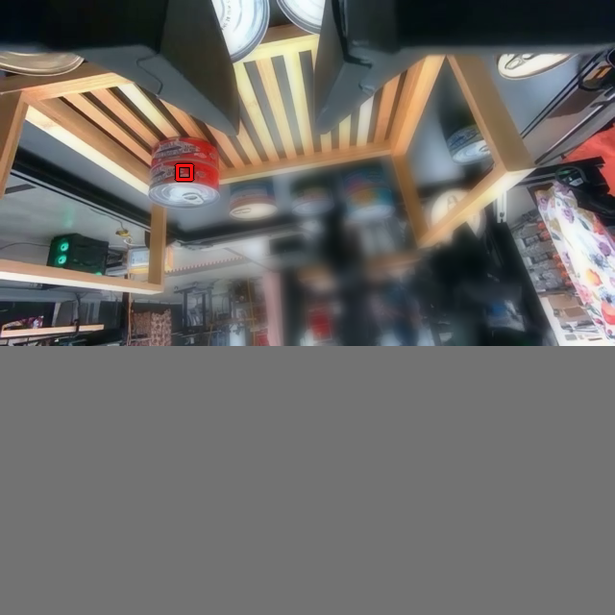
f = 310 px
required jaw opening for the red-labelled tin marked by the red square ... 3.1 inches
